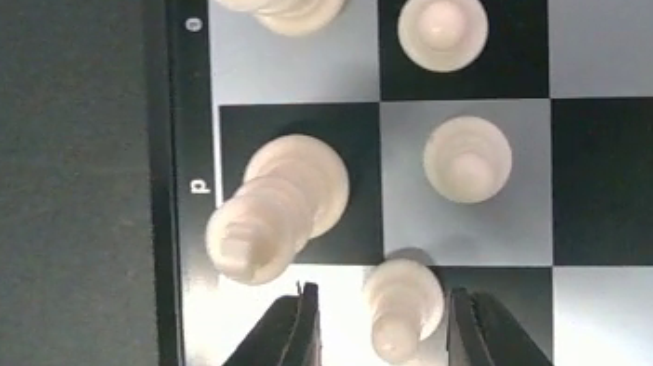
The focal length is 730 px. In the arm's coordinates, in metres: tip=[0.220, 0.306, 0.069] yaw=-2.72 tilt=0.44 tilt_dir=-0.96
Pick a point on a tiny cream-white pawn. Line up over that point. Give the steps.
Tiny cream-white pawn: at (404, 309)
Where the gripper would land: (402, 249)
Offset right in the image ≈ 0.001 m
Offset up in the image ≈ -0.006 m
Image right, in the arm's axes = (cos(yaw), sin(yaw)) = (cos(-2.72), sin(-2.72)) = (-0.912, -0.409)
Image up, in the arm's axes = (-sin(yaw), cos(yaw)) = (0.409, -0.912)
Move = offset right × image right + offset up × image up = 0.001 × (-0.912, -0.409) + (-0.006) × (0.409, -0.912) = (-0.003, 0.005) m
Target = tip + move = (0.220, 0.306) + (-0.003, 0.005) = (0.217, 0.311) m
Distance to move = √((-0.003)² + 0.005²) = 0.006 m
Lined up before moving (within 0.02 m)? 0.006 < 0.02, so yes
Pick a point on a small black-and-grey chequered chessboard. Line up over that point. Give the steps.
Small black-and-grey chequered chessboard: at (650, 0)
Where the gripper would land: (402, 249)
Offset right in the image ≈ 0.045 m
Offset up in the image ≈ 0.047 m
Image right, in the arm's axes = (cos(yaw), sin(yaw)) = (cos(-2.72), sin(-2.72)) = (-0.912, -0.409)
Image up, in the arm's axes = (-sin(yaw), cos(yaw)) = (0.409, -0.912)
Move = offset right × image right + offset up × image up = 0.045 × (-0.912, -0.409) + 0.047 × (0.409, -0.912) = (-0.022, -0.061) m
Target = tip + move = (0.220, 0.306) + (-0.022, -0.061) = (0.198, 0.245) m
Distance to move = √((-0.022)² + (-0.061)²) = 0.065 m
Lined up before moving (within 0.02 m)? 0.065 ≥ 0.02, so no
